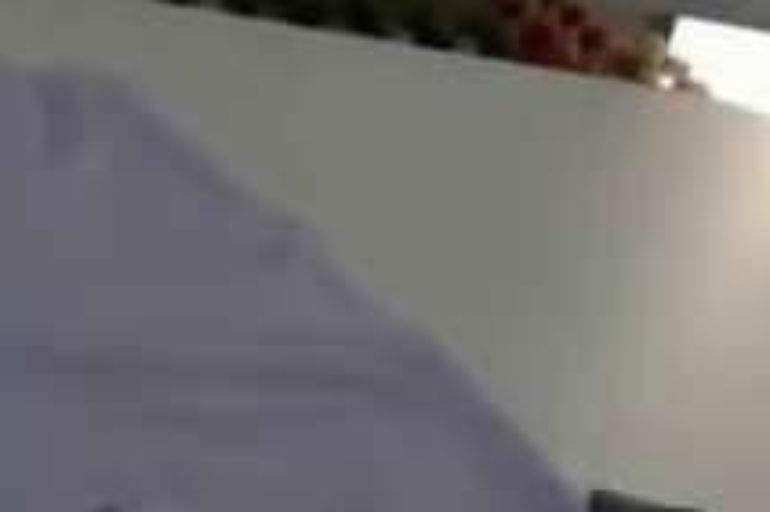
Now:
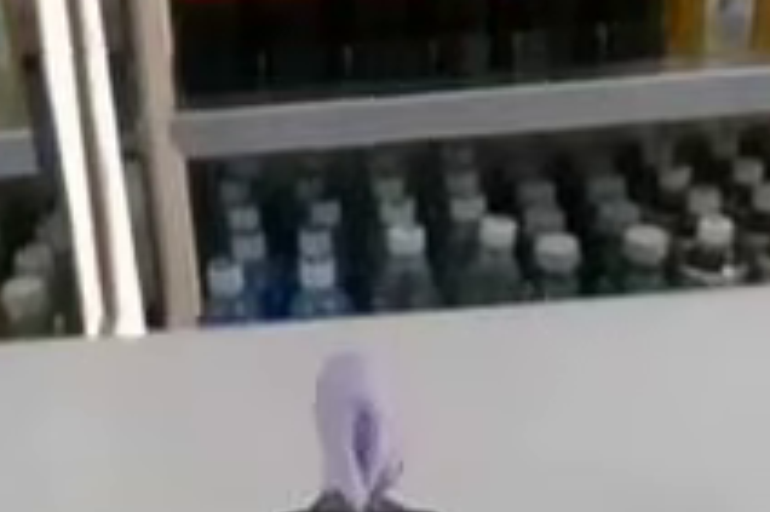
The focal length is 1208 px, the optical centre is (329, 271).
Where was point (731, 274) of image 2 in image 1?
hidden
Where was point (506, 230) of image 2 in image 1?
hidden
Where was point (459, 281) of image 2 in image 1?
hidden
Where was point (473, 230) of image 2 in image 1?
hidden
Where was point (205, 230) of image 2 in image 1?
out of view
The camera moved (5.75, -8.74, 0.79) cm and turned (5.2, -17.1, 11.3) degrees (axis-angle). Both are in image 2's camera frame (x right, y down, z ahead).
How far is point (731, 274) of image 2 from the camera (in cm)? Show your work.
Match in image 1: hidden, so can't triangulate
Estimated depth ≈ 106.2 cm
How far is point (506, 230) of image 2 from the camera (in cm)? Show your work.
Match in image 1: hidden, so can't triangulate
Estimated depth ≈ 106.3 cm
